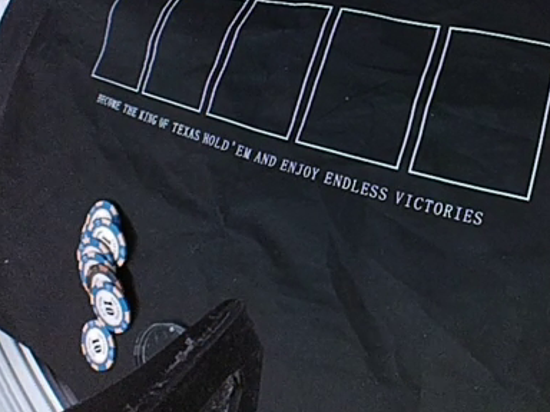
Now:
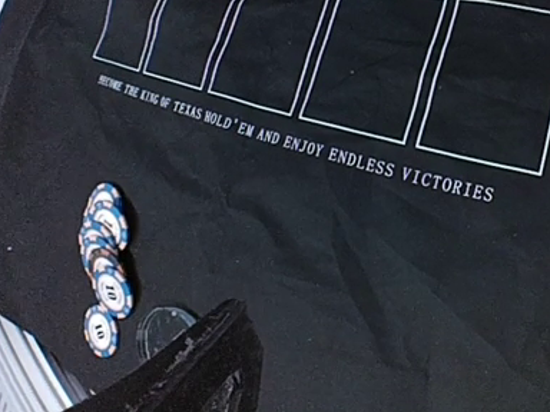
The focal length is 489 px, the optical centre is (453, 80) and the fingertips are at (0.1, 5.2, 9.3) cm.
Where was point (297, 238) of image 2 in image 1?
[293, 258]
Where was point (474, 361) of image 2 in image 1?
[464, 377]
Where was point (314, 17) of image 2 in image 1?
[310, 44]
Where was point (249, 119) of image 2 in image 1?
[247, 142]
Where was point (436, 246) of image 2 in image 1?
[427, 267]
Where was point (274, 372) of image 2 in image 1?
[272, 385]
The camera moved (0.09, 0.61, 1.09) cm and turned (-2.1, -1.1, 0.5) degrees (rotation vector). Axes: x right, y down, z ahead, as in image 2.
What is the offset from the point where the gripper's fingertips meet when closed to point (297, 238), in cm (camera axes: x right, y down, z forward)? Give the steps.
Match in image 1: (293, 258)
Lens distortion: too large to triangulate
Estimated depth ≈ 26.2 cm
Right of the camera ≈ -9.0 cm
Down from the camera ≈ 9.1 cm
From the fingertips = (right, down, depth) − fingertips = (-9.0, 9.1, 26.2) − (0.1, 5.2, 9.3) = (-9.1, 3.9, 16.9) cm
Would closing now pinch that exact spot? no
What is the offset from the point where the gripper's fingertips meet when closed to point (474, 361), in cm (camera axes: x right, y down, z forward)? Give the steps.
Match in image 1: (464, 377)
Lens distortion: too large to triangulate
Estimated depth ≈ 22.4 cm
Right of the camera ≈ 1.1 cm
Down from the camera ≈ 14.5 cm
From the fingertips = (right, down, depth) − fingertips = (1.1, 14.5, 22.4) − (0.1, 5.2, 9.3) = (1.0, 9.3, 13.1) cm
Would closing now pinch that exact spot? no
